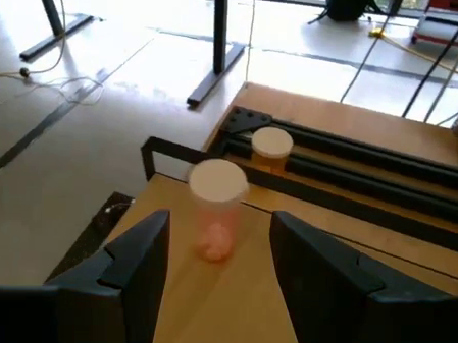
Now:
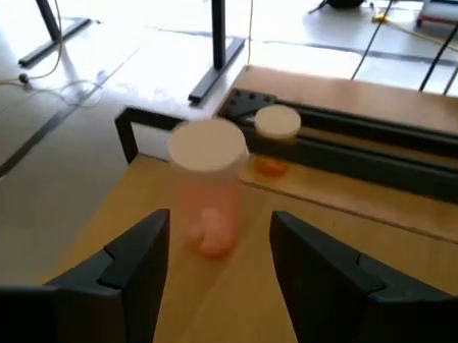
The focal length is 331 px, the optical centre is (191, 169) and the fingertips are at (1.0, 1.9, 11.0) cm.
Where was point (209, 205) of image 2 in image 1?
[216, 221]
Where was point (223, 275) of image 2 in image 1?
[224, 278]
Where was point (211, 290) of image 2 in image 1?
[213, 289]
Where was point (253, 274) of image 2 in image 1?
[247, 278]
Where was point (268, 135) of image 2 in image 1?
[263, 154]
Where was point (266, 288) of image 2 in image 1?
[262, 292]
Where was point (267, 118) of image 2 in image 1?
[263, 140]
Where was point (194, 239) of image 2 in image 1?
[200, 247]
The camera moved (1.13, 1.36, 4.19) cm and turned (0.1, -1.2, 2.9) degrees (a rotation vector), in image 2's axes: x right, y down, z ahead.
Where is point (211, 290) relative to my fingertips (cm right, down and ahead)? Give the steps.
Match in image 1: (213, 289)
Lens distortion: small
Without the rotation = (213, 289) rotated by (-0.1, 1.2, -2.9) degrees = (226, 288)
Shift in x = 226 - 211 = 15 px
Pixels from centre = 226 - 191 = 35 px
Depth = (focal length * move right - pixels from centre * move ahead) / shift = (331 * 1.13 - 35 * 4.19) / 15 = (374.03 - 146.65) / 15 = 227.38 / 15 = 15.2 cm
Right of the camera = (x - centre x) * depth / focal length = (211 - 191) * 15.2 / 331 = 0.9 cm
Down from the camera = (y - centre y) * depth / focal length = (290 - 169) * 15.2 / 331 = 5.6 cm
Offset = (right, down, depth) - fingertips = (0.9, 5.6, 15.2) - (1.0, 1.9, 11.0) = (-0.1, 3.7, 4.2) cm
Is that point where the fingertips would close? no
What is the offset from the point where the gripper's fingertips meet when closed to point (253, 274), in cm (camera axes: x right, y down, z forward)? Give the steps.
Match in image 1: (247, 278)
Lens distortion: small
Without the rotation = (247, 278) rotated by (-0.1, 1.2, -2.9) degrees = (260, 276)
Shift in x = 260 - 253 = 7 px, too small to triangulate
Depth ≈ 14.4 cm
Right of the camera = (x - centre x) * depth / focal length = (253 - 191) * 14.4 / 331 = 2.7 cm
Down from the camera = (y - centre y) * depth / focal length = (274 - 169) * 14.4 / 331 = 4.6 cm
Offset = (right, down, depth) - fingertips = (2.7, 4.6, 14.4) - (1.0, 1.9, 11.0) = (1.7, 2.7, 3.4) cm
Is that point where the fingertips would close? no
